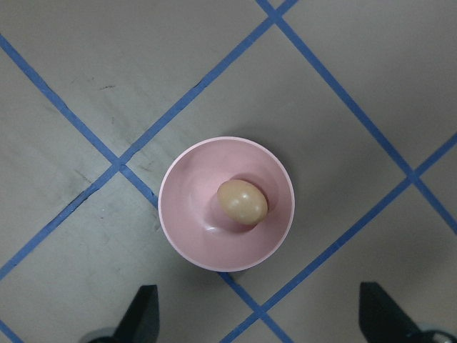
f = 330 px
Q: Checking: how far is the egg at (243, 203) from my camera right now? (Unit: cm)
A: The egg at (243, 203) sits about 34.7 centimeters away.
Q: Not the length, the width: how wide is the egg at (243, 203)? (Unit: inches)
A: The egg at (243, 203): about 2.2 inches.
